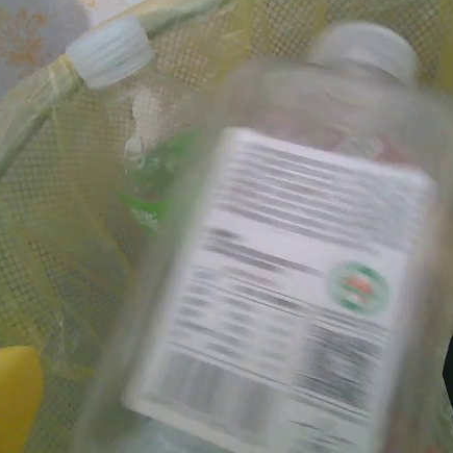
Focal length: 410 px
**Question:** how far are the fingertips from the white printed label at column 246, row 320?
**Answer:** 1.9cm

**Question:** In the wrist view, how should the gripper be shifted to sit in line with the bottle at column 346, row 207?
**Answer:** right 3.0cm and up 1.9cm

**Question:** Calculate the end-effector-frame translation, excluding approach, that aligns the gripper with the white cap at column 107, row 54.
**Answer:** left 5.2cm and up 5.5cm

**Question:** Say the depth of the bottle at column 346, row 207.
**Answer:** 11.9cm

